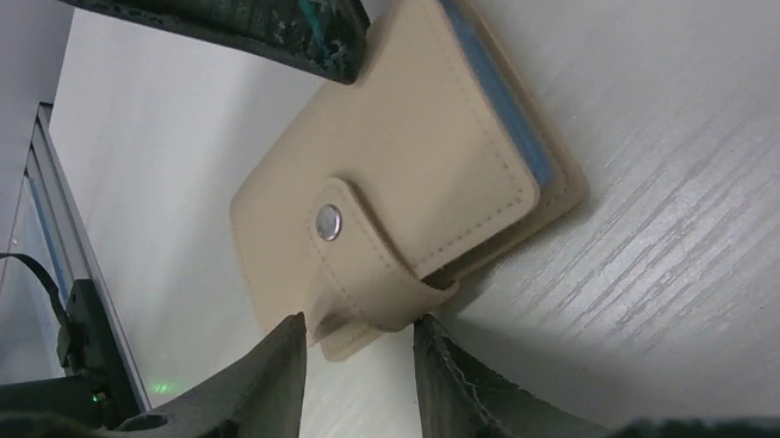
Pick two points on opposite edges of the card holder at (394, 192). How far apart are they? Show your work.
True size ≈ 7.0 cm
Opposite edges: (315, 96), (456, 289)
Apparent size = √((456 - 315)² + (289 - 96)²) = 239 px
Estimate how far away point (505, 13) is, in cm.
13.5
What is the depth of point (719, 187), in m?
0.101
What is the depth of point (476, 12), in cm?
13.7
